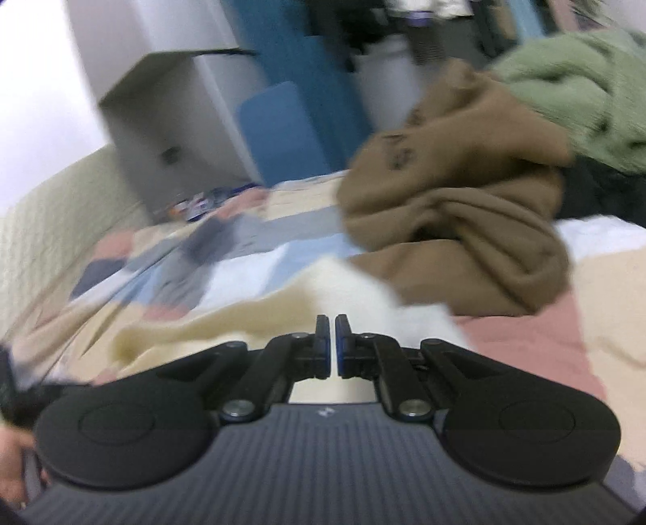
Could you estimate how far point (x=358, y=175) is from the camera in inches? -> 20.4 inches
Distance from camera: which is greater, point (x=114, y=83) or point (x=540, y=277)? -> Point (x=114, y=83)
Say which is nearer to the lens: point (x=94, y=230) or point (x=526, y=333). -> Point (x=526, y=333)
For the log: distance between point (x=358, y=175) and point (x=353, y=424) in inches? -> 19.6 inches
